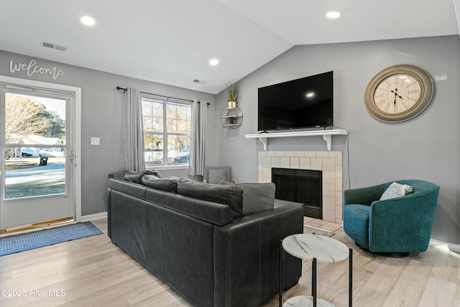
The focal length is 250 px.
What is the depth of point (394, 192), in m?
2.883
